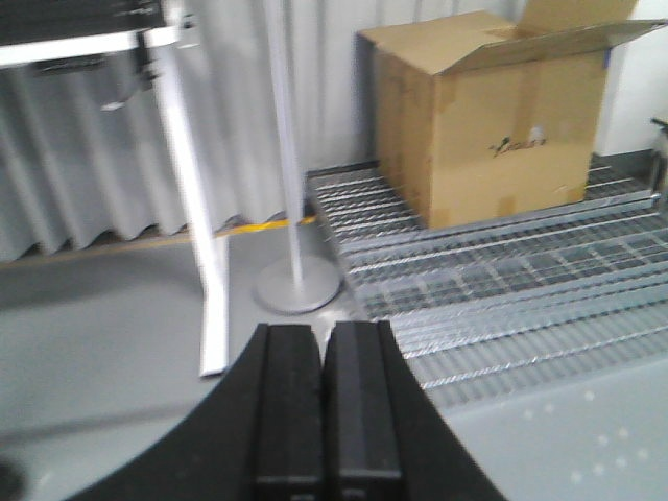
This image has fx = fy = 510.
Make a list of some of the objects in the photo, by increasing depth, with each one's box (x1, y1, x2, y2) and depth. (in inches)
1. metal wire rack: [309, 161, 668, 407], 52.5 in
2. cardboard box: [361, 0, 665, 228], 52.6 in
3. white table frame: [0, 3, 229, 376], 59.6 in
4. white pole stand: [256, 0, 340, 314], 63.5 in
5. gray corrugated curtain: [0, 0, 524, 261], 70.2 in

